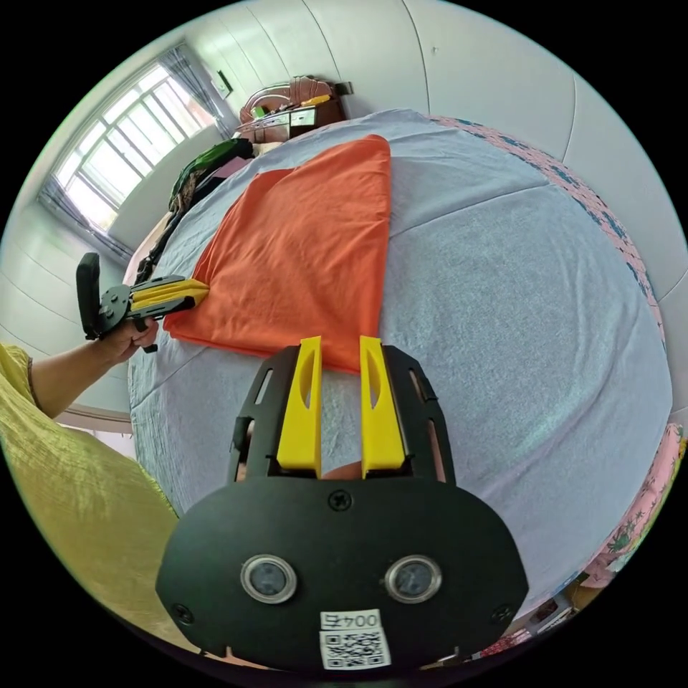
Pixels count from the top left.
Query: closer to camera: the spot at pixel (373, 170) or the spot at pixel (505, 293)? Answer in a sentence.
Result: The spot at pixel (505, 293) is the nearer one.
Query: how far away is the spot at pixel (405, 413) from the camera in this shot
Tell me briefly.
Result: Looks like 7.3 centimeters.
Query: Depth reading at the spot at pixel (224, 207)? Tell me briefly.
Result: Depth: 31.5 centimeters.
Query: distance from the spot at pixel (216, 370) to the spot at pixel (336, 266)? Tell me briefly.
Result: Close to 16.5 centimeters.
